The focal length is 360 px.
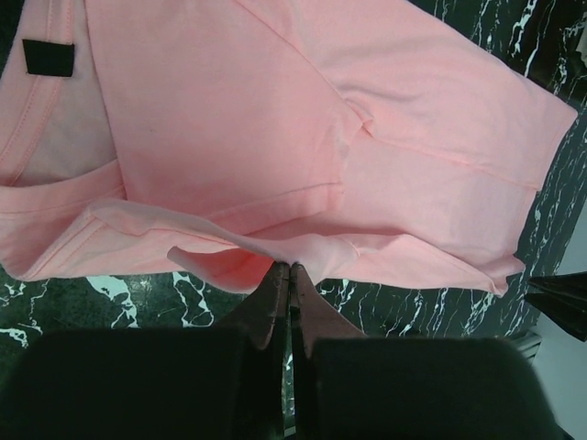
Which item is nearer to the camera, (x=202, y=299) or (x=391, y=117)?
(x=202, y=299)

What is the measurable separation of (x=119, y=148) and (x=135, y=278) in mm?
88

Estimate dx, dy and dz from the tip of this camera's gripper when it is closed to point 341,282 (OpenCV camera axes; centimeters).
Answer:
(4.9, 4.0, 20.9)

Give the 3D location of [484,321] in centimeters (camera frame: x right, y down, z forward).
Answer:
(31.1, 16.0, 58.0)

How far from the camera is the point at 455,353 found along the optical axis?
0.109ft

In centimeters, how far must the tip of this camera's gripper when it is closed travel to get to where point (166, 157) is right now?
12.7

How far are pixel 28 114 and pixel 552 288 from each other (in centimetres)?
59.1

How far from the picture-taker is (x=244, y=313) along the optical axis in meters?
0.089

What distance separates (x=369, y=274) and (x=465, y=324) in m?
0.271

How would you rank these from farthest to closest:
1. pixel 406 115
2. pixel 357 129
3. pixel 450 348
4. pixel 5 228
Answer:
pixel 406 115 > pixel 357 129 > pixel 5 228 > pixel 450 348

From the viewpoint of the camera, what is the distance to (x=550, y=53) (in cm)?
43.7

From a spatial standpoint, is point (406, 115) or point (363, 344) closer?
point (363, 344)

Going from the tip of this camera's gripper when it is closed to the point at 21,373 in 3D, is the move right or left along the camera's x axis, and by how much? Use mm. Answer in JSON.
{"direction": "left", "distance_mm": 23}

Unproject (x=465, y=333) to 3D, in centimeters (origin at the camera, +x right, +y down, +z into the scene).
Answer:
(26.6, 17.2, 55.4)

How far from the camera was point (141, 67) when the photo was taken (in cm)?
20.4

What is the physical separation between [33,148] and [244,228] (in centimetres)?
13.9

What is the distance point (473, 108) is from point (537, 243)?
344mm

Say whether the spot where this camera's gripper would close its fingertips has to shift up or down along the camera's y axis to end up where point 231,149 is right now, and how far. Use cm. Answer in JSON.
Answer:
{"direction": "up", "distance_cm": 7.0}

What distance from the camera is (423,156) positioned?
362 millimetres

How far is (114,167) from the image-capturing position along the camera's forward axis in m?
0.213

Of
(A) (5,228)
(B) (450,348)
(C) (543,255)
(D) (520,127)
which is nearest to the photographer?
(B) (450,348)

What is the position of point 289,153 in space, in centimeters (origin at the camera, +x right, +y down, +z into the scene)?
(-0.4, -5.3, 27.3)

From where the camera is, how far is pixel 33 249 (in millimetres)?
201

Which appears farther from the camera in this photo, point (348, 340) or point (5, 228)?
point (5, 228)

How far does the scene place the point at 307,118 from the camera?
271mm

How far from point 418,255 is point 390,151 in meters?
0.135

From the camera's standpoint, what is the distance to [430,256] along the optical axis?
416 millimetres
